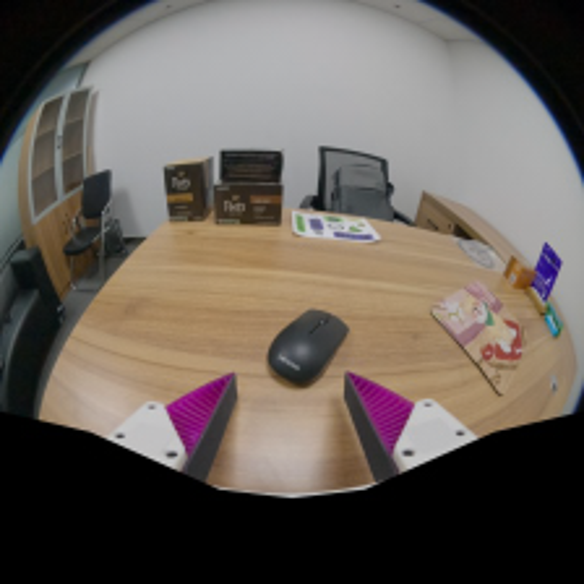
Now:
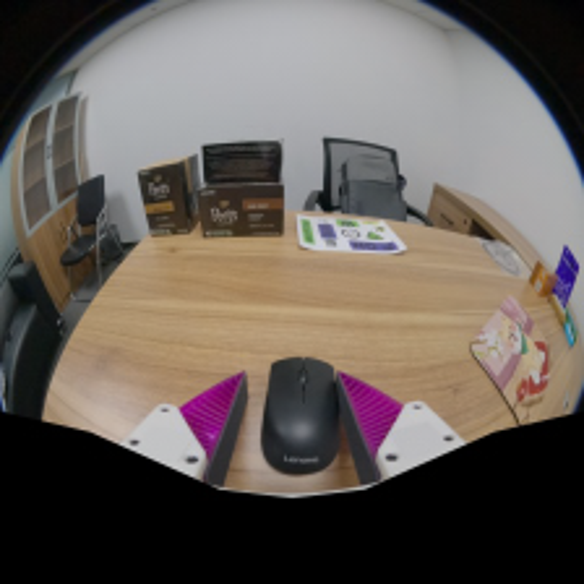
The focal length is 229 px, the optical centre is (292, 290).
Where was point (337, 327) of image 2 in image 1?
[319, 285]
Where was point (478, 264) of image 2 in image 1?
[448, 255]
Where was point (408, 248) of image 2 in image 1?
[381, 239]
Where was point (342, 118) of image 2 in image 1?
[339, 128]
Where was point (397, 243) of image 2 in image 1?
[373, 235]
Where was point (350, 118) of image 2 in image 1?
[346, 129]
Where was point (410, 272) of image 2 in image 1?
[382, 255]
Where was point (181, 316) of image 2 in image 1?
[201, 275]
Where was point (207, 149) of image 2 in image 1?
[225, 154]
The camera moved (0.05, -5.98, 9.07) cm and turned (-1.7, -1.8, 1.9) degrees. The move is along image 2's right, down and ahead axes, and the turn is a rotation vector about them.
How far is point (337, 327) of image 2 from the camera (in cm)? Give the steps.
Match in image 1: (319, 285)
Lens distortion: small
Without the rotation = (319, 285) rotated by (1.7, 1.8, -1.9) degrees = (326, 277)
Disparity in y = 277 - 327 = -50 px
Pixels from centre = 277 - 290 = -13 px
Depth = (focal length · move down - pixels from centre · move ahead) / disparity = (229 · (-5.98) - (-13) · 9.07) / (-50) = (-1369.42 - (-117.91)) / (-50) = -1251.51 / (-50) = 25.0 cm
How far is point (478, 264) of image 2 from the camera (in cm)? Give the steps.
Match in image 1: (448, 255)
Lens distortion: too large to triangulate
Estimated depth ≈ 38.0 cm
